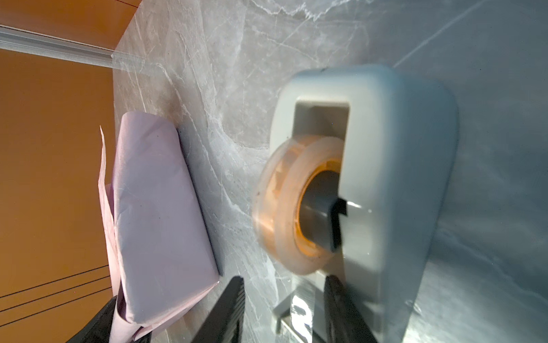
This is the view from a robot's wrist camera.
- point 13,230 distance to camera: 64.6 cm.
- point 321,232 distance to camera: 7.6 cm.
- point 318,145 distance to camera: 7.6 cm.
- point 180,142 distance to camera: 30.9 cm.
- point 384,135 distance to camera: 6.0 cm.
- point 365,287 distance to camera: 8.2 cm.
